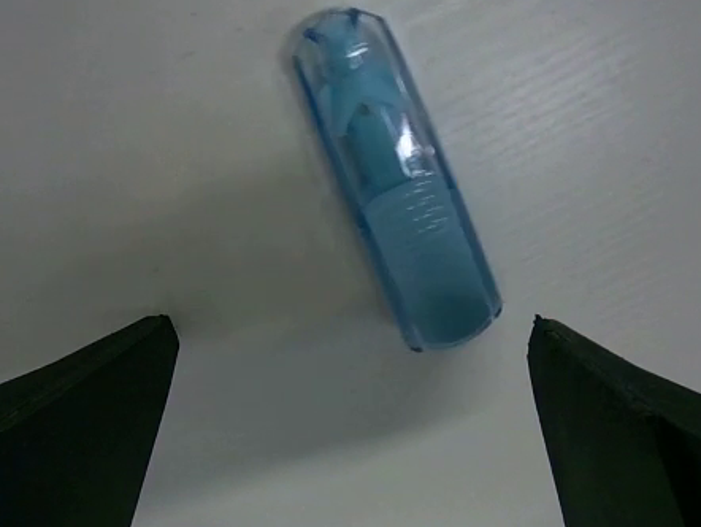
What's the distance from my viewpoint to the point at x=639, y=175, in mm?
158

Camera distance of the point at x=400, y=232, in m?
0.141

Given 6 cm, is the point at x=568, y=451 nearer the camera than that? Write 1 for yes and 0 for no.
0

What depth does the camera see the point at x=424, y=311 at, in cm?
15.1

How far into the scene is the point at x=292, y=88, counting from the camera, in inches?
5.2

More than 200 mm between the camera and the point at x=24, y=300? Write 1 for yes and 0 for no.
0

